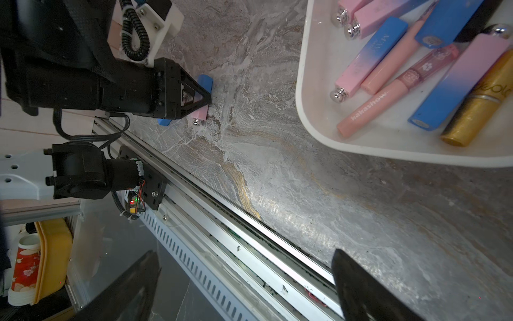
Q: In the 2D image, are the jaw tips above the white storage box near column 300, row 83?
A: no
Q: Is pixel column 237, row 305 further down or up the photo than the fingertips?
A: down
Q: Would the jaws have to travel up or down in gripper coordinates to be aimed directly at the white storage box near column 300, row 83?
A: up
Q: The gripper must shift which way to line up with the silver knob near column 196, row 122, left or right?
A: left
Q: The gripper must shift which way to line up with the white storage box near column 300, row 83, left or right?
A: right
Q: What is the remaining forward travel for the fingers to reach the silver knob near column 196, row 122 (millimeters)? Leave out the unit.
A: 262
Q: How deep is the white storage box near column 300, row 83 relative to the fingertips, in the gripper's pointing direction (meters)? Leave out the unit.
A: 0.116
